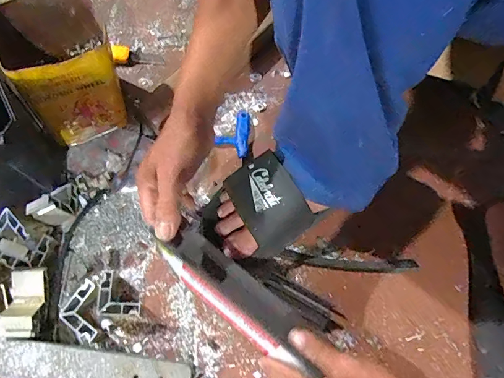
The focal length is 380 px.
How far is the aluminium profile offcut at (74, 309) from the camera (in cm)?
44.2
